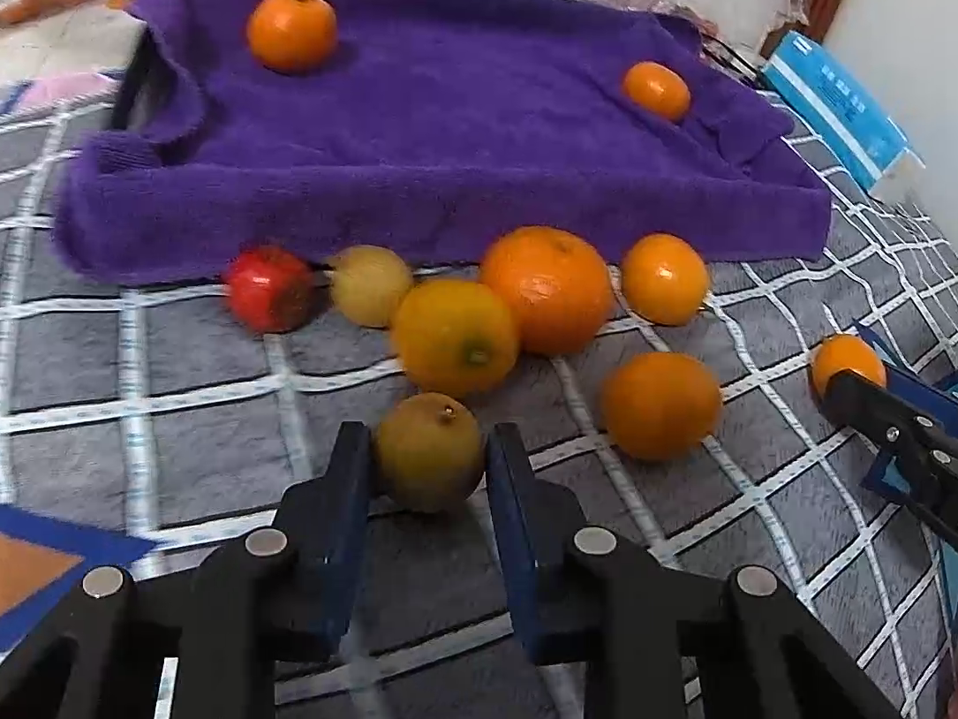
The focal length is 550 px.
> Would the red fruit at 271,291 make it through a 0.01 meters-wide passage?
no
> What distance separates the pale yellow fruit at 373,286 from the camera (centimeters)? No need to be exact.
15
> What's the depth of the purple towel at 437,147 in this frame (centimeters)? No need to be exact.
22
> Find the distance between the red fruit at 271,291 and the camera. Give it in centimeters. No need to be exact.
14
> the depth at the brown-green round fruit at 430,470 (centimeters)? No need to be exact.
11
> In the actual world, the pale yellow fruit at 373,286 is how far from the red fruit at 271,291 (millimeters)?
28
